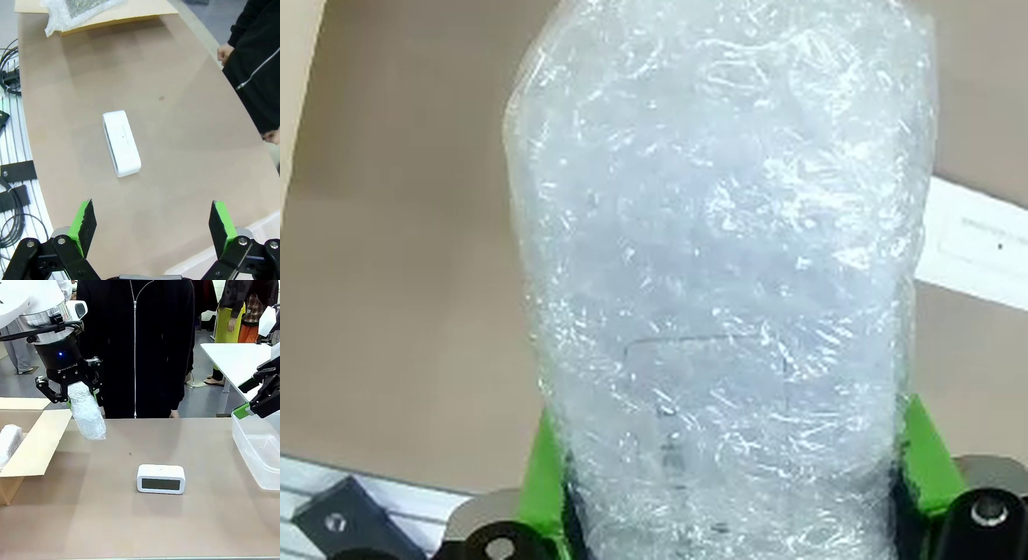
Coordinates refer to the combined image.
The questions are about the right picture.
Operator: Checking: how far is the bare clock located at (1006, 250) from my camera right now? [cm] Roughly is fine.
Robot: 40
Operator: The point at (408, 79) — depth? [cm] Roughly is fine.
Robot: 40
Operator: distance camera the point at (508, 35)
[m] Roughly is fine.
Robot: 0.40
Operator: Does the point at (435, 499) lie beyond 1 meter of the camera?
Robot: No
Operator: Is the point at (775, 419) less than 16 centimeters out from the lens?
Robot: Yes
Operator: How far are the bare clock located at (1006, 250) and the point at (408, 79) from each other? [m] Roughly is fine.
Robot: 0.30
